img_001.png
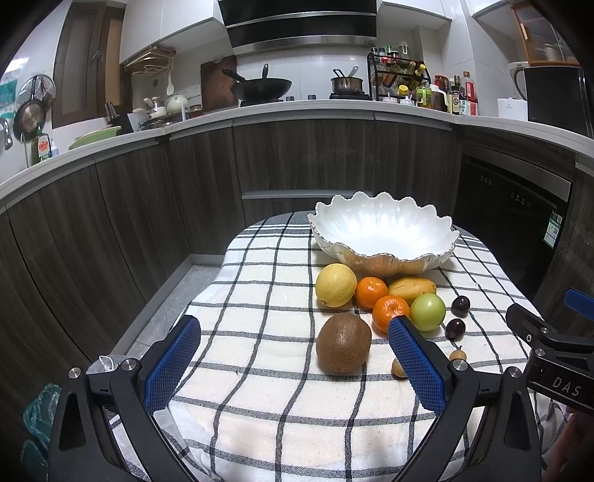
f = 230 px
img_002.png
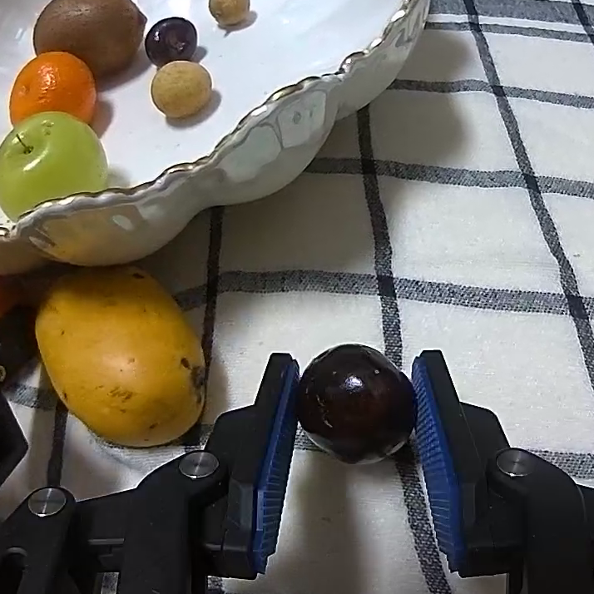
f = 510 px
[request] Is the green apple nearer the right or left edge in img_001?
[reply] right
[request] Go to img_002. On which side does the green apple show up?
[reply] left
